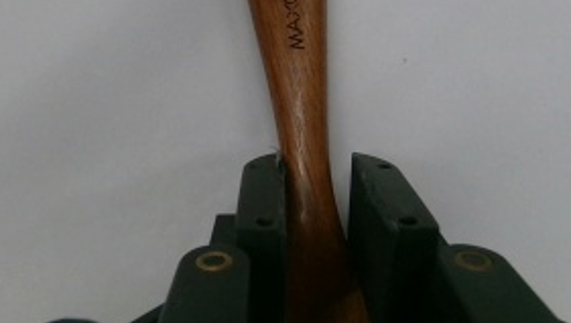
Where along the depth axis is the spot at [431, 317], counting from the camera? About 74 millimetres
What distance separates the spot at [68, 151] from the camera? About 113 millimetres
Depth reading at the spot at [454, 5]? About 124 millimetres
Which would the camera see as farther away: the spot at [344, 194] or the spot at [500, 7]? The spot at [500, 7]
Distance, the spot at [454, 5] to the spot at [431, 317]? About 89 millimetres
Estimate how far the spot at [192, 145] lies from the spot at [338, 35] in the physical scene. About 50 millimetres
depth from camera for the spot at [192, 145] About 114 millimetres
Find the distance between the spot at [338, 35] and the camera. About 121 millimetres
